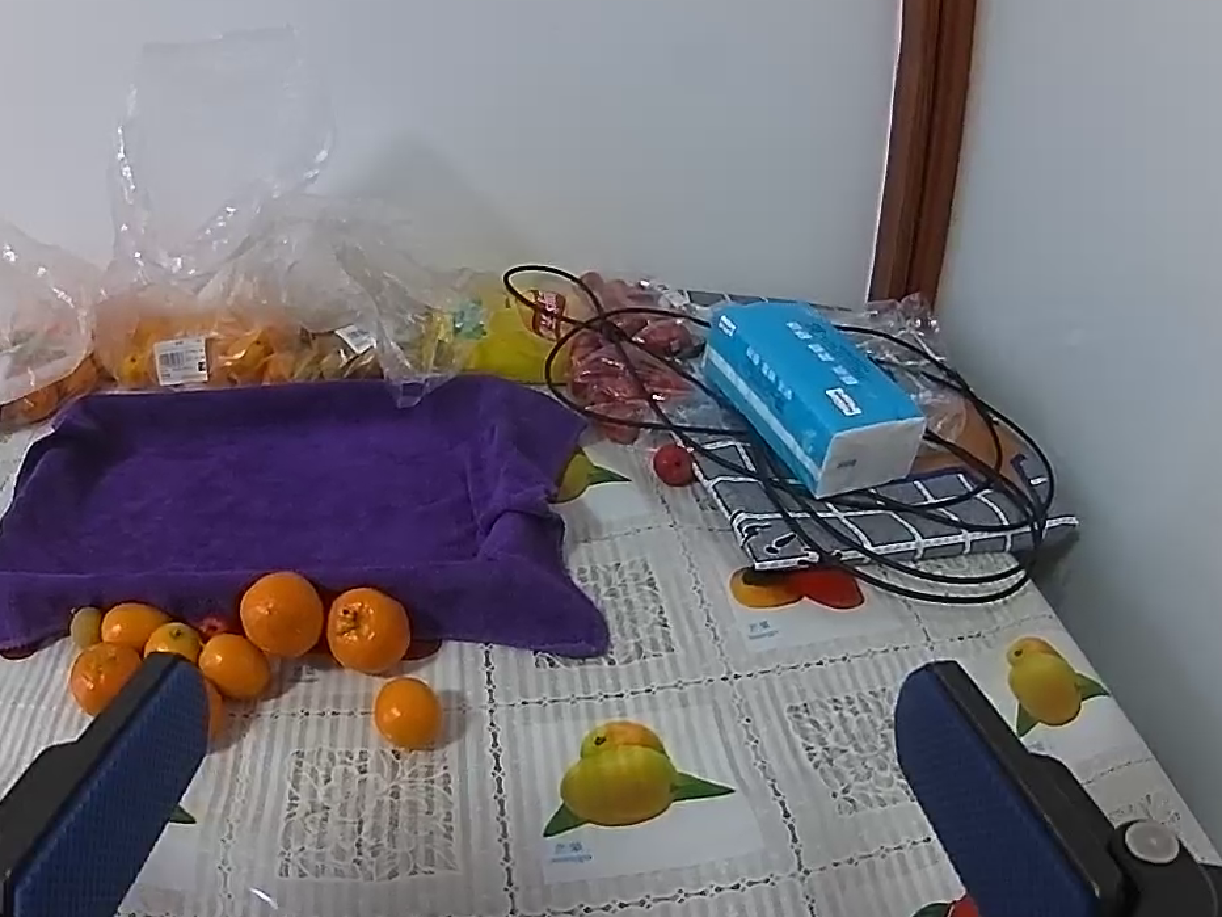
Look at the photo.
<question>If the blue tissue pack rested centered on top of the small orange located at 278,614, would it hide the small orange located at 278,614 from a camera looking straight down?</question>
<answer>Yes</answer>
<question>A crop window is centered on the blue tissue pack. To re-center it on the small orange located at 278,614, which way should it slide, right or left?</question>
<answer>Left</answer>
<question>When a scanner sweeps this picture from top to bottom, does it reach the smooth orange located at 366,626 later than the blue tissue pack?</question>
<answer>Yes</answer>
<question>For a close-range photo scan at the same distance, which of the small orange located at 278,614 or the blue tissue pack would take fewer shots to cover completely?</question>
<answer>The small orange</answer>
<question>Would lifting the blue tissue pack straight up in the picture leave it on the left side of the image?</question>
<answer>No</answer>
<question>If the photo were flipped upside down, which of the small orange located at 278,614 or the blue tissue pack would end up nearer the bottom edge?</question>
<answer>The blue tissue pack</answer>
